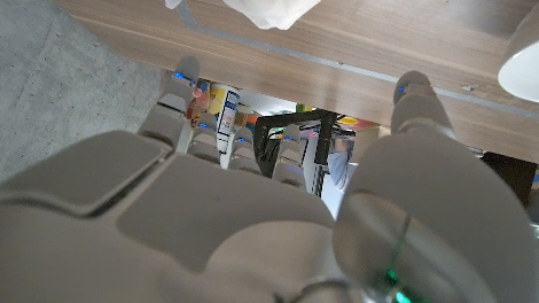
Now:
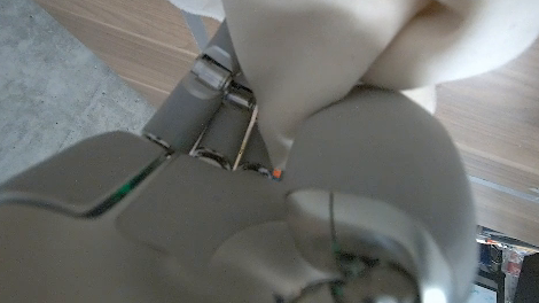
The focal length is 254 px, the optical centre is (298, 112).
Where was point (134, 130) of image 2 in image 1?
[98, 76]
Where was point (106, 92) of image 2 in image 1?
[60, 34]
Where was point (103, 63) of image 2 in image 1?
[51, 1]
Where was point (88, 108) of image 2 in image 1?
[44, 51]
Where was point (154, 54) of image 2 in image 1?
out of view
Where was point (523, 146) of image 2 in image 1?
[451, 42]
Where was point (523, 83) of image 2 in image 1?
out of view
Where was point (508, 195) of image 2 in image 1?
[447, 98]
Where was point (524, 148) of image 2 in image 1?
[452, 45]
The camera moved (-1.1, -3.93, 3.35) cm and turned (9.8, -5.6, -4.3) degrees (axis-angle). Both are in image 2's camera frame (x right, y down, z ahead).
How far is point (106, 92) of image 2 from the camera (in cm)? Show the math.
Match in image 1: (60, 34)
Lens distortion: small, but non-square pixels can throw off triangulation
Depth ≈ 44.5 cm
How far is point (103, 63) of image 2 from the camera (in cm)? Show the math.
Match in image 1: (51, 1)
Lens distortion: small, but non-square pixels can throw off triangulation
Depth ≈ 42.4 cm
